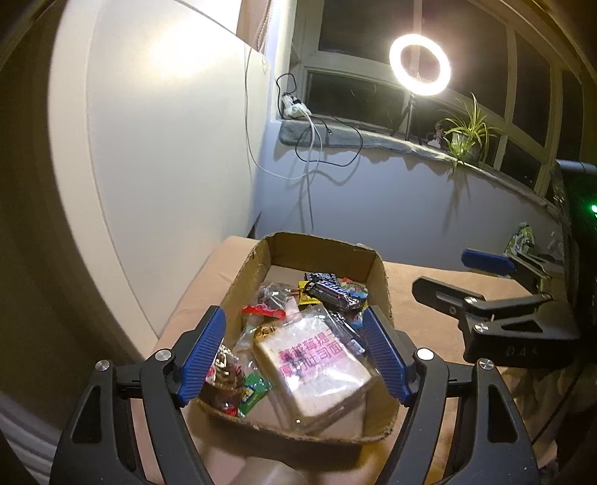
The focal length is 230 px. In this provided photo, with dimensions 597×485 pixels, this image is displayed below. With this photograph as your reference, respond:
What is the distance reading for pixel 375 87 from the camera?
1135 millimetres

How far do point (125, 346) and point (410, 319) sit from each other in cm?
37.4

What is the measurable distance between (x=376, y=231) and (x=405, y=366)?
799 mm

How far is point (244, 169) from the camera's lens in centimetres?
54.1

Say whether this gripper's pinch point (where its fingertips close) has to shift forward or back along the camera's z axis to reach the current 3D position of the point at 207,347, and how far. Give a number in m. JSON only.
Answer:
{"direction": "back", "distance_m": 0.041}

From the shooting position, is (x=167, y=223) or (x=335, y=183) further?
(x=335, y=183)

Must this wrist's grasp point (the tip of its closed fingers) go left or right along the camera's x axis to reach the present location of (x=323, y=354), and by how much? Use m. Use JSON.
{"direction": "right", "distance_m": 0.028}

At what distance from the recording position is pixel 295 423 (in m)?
0.152

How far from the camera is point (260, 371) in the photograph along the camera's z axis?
0.210 m

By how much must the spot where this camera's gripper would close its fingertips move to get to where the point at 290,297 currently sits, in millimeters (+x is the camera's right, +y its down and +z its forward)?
(-4, 32, 176)

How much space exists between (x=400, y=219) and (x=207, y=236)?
67.2 cm

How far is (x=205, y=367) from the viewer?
0.275 feet

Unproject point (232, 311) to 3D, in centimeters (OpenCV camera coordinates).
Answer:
(-6.7, 6.9, 23.5)

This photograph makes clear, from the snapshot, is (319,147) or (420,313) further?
(319,147)

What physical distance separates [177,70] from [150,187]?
14.4cm

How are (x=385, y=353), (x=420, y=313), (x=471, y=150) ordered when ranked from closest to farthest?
(x=385, y=353), (x=420, y=313), (x=471, y=150)

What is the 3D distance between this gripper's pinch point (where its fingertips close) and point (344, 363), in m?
0.110

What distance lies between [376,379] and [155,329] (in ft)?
0.867

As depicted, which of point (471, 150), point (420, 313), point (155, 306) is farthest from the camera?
point (471, 150)

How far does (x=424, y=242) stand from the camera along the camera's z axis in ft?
2.659

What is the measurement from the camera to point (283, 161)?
71.9cm

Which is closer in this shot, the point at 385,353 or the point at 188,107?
the point at 385,353

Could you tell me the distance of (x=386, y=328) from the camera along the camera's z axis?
91 millimetres

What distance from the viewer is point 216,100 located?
0.302 metres

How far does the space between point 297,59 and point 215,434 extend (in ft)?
5.044

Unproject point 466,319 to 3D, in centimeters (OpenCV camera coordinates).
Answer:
(9.0, 3.8, 9.1)

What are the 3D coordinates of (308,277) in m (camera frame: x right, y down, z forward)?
(0.020, 0.044, 0.339)
